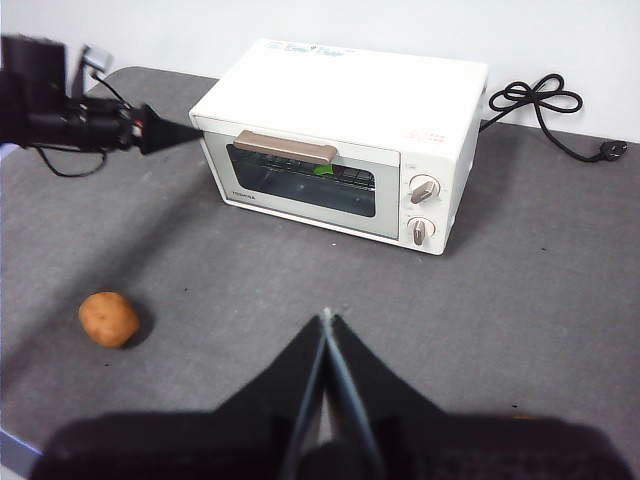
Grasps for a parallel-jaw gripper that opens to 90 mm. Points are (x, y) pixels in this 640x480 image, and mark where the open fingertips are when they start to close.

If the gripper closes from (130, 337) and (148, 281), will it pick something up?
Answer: No

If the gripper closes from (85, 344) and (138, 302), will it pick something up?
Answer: Yes

